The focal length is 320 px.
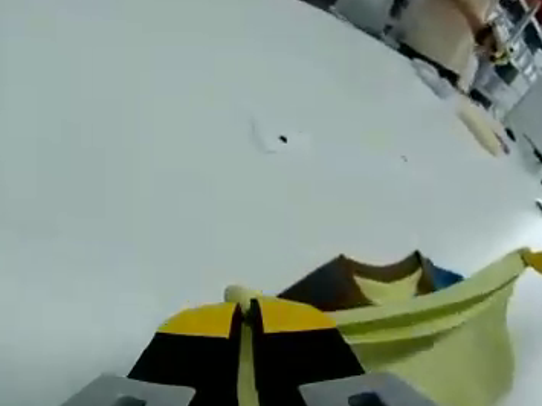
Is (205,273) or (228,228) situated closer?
(205,273)

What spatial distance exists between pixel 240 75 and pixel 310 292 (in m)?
0.263

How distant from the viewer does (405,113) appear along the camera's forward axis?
588mm

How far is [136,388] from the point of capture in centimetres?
6.1

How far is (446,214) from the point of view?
429 millimetres

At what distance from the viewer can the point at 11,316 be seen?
12.4cm

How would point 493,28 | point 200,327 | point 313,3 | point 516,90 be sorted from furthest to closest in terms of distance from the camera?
point 516,90, point 313,3, point 493,28, point 200,327

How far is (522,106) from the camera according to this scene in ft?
11.649

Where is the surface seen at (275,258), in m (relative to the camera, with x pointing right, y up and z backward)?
(0.004, -0.042, -0.240)

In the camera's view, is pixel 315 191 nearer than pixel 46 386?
No

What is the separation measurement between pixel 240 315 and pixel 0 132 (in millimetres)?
211

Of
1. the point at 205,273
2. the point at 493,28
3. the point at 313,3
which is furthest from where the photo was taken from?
the point at 313,3

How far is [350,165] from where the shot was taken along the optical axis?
36.5 cm

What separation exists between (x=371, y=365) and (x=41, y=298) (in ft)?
0.716

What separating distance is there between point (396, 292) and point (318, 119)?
0.225 metres

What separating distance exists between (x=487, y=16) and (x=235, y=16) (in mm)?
1234

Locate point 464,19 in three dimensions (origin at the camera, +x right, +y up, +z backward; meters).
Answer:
(0.838, 0.723, -1.017)

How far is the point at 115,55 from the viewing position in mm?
275

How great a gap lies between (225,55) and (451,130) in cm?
62.4

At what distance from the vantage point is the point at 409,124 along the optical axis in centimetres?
56.6

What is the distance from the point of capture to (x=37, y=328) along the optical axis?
0.129 metres

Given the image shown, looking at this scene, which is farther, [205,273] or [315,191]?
[315,191]

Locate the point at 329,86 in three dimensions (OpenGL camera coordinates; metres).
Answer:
(0.092, 0.178, -0.473)
